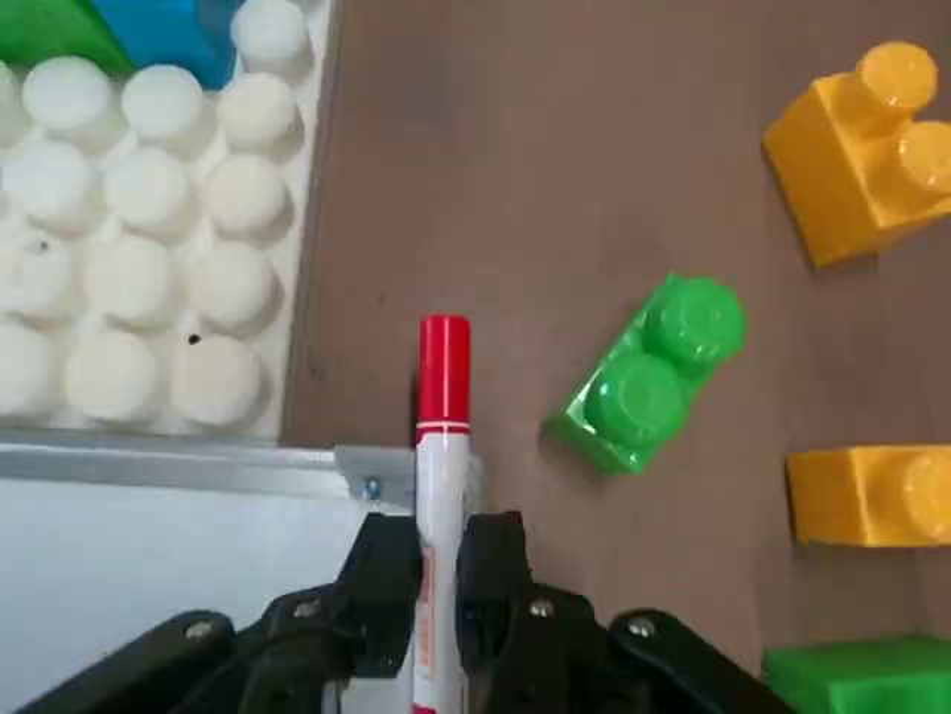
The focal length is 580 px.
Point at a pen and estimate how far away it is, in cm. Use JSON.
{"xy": [440, 445], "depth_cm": 13.4}
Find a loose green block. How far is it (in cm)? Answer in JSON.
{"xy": [650, 380], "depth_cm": 16.4}
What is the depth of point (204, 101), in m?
0.20
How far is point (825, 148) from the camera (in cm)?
21.7
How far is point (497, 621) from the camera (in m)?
0.11
